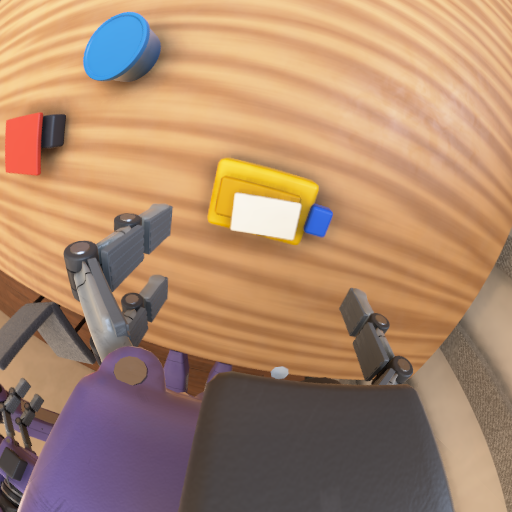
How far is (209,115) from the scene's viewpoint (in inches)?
10.09

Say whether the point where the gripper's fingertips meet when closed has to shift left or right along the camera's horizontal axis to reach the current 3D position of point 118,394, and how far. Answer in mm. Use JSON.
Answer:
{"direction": "left", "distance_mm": 29}

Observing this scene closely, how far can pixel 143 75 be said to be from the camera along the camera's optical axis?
0.732 ft

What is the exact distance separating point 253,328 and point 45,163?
53.1 cm

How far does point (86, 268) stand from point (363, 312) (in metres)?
0.14

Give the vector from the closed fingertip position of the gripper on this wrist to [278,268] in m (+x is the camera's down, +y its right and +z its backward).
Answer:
(0.004, 0.033, -0.201)

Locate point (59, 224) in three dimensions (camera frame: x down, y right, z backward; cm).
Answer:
(-6.4, -40.0, -34.1)

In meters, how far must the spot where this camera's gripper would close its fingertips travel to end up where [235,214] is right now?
0.14

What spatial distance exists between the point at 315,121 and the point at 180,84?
0.618ft

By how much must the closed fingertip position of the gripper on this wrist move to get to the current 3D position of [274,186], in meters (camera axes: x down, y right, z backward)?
(-0.100, 0.020, -0.113)

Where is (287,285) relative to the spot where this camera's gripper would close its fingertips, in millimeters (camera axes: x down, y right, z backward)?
(33, 49, -215)

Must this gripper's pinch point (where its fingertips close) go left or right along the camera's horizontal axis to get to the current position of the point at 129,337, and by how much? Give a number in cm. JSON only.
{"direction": "left", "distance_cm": 3.8}

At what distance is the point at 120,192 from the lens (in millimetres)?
309

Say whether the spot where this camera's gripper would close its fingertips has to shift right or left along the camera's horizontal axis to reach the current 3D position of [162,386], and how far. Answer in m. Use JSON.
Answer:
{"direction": "left", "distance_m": 0.022}

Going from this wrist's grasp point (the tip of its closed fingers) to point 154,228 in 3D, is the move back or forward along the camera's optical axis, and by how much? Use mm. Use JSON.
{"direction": "back", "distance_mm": 39}

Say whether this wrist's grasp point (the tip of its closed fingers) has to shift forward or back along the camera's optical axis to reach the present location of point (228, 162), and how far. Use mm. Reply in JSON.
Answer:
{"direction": "forward", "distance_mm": 104}

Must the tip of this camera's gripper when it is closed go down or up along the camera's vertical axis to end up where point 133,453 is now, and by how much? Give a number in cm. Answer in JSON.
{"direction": "down", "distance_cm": 1.7}

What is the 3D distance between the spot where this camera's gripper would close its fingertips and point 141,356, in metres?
0.11

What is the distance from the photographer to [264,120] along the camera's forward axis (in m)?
0.26

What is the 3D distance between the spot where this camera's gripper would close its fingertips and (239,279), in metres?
0.22
